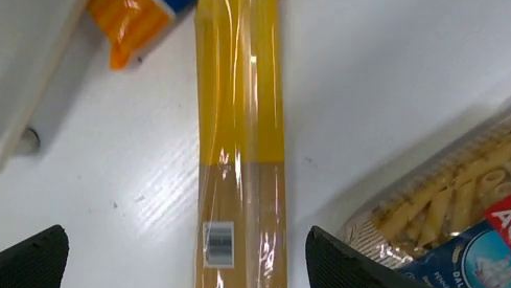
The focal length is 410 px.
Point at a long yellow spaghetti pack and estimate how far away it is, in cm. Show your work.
Position in the image: (240, 250)
Edges: (200, 154), (283, 154)
Span in pixels = 283 - 200 = 83 px
Real span ≈ 6.3 cm
Depth = focal length * real span / span in pixels = 410 * 6.3 / 83 = 31.1 cm
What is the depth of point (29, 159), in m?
0.371
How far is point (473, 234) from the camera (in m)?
0.257
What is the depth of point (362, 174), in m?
0.327
